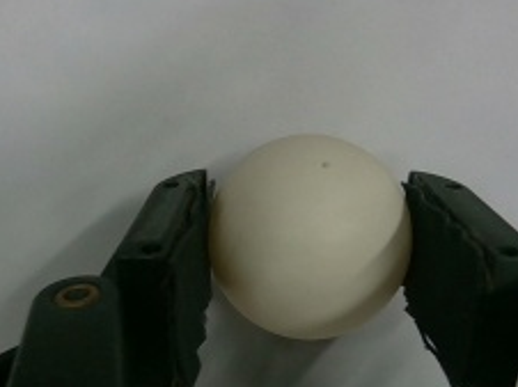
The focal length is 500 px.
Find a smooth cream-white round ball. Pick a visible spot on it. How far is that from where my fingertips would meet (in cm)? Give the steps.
Where the fingertips would meet: pixel (303, 227), depth ≈ 11.4 cm
Smooth cream-white round ball: pixel (310, 216), depth ≈ 7.4 cm
Ahead = object depth − fingertip depth = 7.4 − 11.4 = -4.0 cm
Right of the fingertips ≈ -0.2 cm
Down from the fingertips ≈ -0.4 cm
Distance = √(ahead² + right² + down²) = √((-4.0)² + (-0.2)² + (-0.4)²) = 4.0 cm
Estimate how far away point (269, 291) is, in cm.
7.9
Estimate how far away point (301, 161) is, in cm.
7.8
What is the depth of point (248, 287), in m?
0.082
